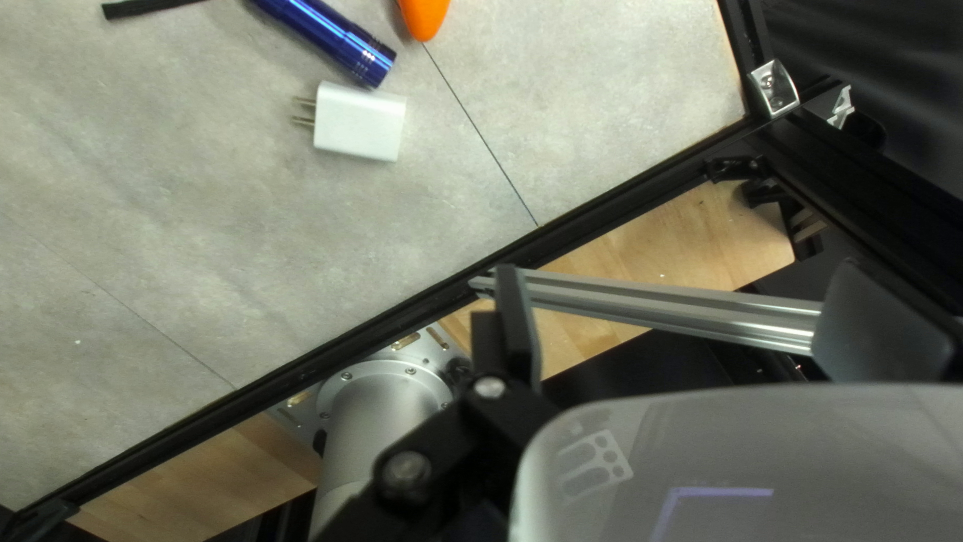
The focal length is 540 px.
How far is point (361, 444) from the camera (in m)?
0.41
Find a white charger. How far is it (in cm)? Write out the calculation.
Pixel: (356, 123)
Endpoints: (341, 152), (352, 89)
Apparent span = sqrt((352 - 341)**2 + (152 - 89)**2) = 64 px
Real span ~ 3.8 cm
Depth = focal length * real span / apparent span = 540 * 3.8 / 64 = 32.1 cm
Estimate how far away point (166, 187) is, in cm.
36.7
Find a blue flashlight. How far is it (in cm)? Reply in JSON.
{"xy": [329, 38], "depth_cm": 30.3}
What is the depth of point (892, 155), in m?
0.37
